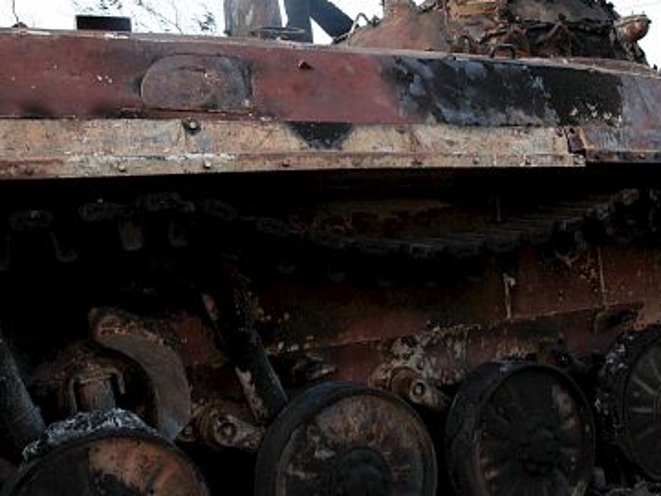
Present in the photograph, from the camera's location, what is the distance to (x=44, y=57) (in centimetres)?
271

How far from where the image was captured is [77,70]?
108 inches

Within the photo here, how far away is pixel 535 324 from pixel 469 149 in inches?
53.5

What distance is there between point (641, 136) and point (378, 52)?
4.65 ft

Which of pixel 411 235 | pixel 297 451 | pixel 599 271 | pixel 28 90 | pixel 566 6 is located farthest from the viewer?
pixel 566 6

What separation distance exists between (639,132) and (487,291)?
3.43 ft

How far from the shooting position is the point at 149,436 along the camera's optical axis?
270 cm

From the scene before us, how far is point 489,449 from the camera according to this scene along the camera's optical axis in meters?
3.65

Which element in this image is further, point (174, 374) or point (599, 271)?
point (599, 271)

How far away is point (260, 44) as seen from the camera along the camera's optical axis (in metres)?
3.22

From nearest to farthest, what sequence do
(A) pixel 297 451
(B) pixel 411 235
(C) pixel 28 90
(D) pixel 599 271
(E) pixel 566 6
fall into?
(C) pixel 28 90
(A) pixel 297 451
(B) pixel 411 235
(D) pixel 599 271
(E) pixel 566 6

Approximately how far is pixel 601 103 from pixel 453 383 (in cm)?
152

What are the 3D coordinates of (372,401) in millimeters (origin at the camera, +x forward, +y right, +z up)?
(3286, 157, -579)

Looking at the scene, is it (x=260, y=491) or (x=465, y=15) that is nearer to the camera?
(x=260, y=491)

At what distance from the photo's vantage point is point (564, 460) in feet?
12.5

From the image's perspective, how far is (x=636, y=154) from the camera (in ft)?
12.6

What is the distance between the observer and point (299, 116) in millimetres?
3120

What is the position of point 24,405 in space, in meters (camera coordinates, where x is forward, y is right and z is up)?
(2.71, -0.98, -0.50)

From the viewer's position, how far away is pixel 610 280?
4.64m

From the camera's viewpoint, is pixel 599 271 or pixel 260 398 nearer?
pixel 260 398

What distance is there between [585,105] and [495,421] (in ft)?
5.01

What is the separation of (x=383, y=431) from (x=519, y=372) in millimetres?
765

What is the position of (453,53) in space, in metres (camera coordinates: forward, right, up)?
(3.89, 0.57, 0.91)
